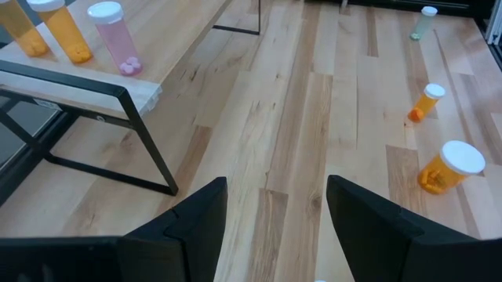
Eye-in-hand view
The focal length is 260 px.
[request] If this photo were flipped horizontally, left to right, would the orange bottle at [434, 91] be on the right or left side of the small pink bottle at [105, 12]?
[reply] left
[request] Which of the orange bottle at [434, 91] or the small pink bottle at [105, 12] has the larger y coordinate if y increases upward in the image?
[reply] the small pink bottle
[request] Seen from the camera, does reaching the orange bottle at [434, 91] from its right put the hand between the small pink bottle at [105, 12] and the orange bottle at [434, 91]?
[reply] no
